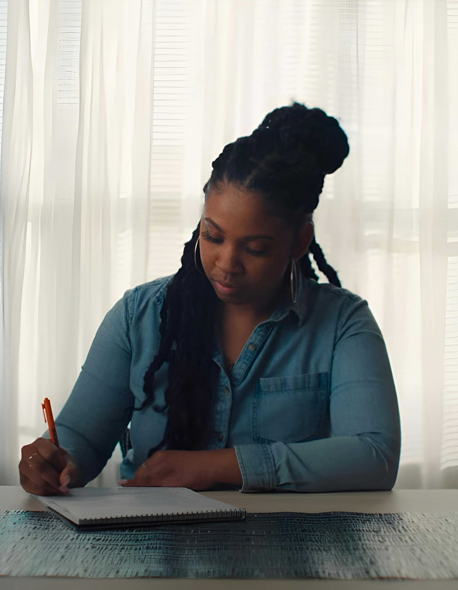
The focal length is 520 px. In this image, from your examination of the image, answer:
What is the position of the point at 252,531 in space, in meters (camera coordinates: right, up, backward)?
(0.03, -0.26, -0.57)

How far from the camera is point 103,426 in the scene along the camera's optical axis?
1081 mm

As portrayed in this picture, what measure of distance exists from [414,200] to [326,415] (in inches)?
29.8

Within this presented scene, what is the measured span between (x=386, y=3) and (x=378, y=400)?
118 cm

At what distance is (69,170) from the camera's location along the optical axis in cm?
150

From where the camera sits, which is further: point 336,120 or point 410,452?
point 410,452

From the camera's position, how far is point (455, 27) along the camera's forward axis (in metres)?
1.51

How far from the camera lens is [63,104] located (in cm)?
150

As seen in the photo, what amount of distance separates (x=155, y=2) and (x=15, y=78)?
0.46 meters

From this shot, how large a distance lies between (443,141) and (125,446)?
3.97 ft

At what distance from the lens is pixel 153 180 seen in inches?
59.2

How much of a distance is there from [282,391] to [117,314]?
1.31 ft

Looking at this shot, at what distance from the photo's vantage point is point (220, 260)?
1119 millimetres

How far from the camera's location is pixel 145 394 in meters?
1.11

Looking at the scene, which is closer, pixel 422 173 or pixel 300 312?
pixel 300 312

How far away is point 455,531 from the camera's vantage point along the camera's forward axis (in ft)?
1.90

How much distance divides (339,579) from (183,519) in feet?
0.66

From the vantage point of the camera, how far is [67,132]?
1.50m

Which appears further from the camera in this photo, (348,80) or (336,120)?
(348,80)

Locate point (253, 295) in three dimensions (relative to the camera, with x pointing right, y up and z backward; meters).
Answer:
(0.05, 0.00, -1.15)

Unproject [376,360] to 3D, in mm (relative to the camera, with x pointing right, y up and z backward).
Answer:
(296, -133, -1036)
